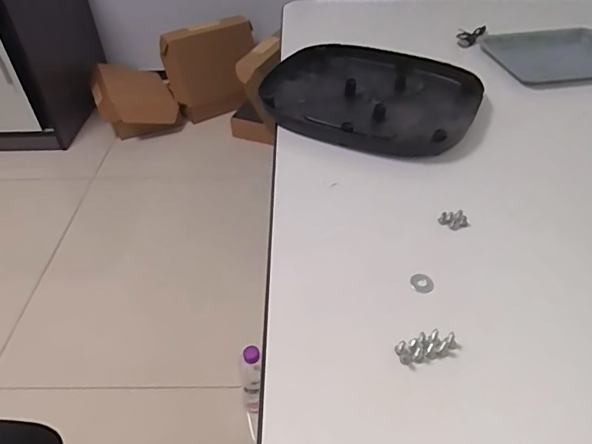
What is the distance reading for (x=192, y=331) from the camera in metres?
1.51

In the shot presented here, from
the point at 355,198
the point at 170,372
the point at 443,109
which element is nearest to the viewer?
the point at 355,198

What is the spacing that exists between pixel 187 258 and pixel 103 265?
299 millimetres

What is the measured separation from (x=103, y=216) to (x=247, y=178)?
0.52 metres

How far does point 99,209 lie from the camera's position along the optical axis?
160.1cm

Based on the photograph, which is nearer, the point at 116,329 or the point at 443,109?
the point at 443,109

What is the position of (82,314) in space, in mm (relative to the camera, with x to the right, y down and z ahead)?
(-722, 312, 1551)

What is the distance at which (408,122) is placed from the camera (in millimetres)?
463

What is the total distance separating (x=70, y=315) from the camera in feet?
5.04

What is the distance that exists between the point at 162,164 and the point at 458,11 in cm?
116.6

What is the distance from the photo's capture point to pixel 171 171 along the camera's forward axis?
5.337ft

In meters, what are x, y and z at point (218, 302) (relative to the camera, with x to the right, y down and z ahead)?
(-0.257, 0.267, 1.515)

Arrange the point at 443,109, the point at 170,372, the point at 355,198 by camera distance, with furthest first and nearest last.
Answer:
the point at 170,372
the point at 443,109
the point at 355,198

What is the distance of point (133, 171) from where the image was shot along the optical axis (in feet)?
5.31

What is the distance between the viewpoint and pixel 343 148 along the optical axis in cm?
43.8

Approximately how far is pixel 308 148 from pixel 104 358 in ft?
4.47

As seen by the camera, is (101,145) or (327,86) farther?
(101,145)

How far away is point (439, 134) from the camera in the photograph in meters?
0.42

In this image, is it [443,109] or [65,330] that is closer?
[443,109]

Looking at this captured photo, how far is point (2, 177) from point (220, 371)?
102.1cm

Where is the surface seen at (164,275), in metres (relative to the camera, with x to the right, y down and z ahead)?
(-0.449, 0.185, 1.568)

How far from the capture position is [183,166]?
162.8cm

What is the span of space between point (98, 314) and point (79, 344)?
0.366 ft
